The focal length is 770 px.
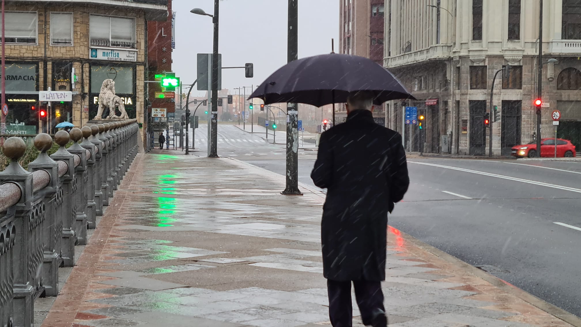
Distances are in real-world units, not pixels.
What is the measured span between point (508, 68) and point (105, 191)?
40695mm

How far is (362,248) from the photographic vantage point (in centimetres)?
474

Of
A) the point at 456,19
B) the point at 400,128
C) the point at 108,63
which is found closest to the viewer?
the point at 108,63

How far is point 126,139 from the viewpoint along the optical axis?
22141 mm

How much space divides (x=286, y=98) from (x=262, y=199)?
390 inches

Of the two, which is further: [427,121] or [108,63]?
[427,121]

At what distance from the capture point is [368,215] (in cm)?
473

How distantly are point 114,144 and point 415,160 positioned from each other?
951 inches

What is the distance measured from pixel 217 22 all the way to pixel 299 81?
108ft

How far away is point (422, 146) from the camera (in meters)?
62.8

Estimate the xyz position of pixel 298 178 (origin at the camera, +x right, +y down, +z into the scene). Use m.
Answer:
(0.26, 0.47, 25.08)

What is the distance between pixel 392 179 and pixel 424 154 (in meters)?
54.3

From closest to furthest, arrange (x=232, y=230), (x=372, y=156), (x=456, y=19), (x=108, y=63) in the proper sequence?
1. (x=372, y=156)
2. (x=232, y=230)
3. (x=108, y=63)
4. (x=456, y=19)

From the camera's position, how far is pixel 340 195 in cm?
477

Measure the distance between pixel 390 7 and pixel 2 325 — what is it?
73.9 meters

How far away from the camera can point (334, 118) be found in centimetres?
550

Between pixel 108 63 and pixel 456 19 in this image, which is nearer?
pixel 108 63

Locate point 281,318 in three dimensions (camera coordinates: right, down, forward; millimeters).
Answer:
(-64, 1163, 5789)

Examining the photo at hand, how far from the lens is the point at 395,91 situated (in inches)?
212

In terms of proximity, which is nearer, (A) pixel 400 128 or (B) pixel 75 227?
(B) pixel 75 227

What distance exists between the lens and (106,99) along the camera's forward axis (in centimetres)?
3316

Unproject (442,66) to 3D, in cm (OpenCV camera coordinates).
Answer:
(1157, -741, 5891)

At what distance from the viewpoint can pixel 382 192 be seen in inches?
190
